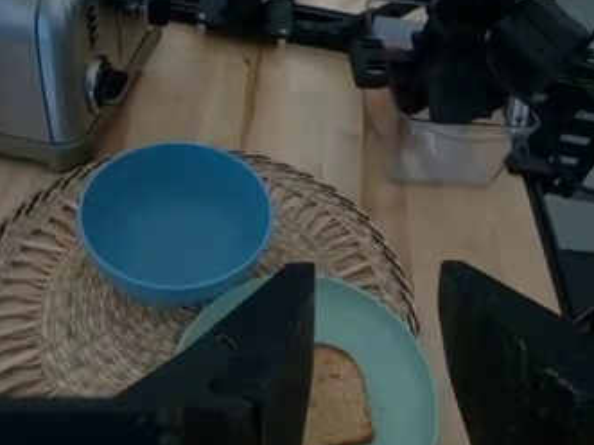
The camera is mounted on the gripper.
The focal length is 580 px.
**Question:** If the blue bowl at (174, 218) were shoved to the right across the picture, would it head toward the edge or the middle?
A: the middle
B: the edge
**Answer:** A: the middle

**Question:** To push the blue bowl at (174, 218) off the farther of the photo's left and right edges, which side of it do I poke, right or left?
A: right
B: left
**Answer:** B: left

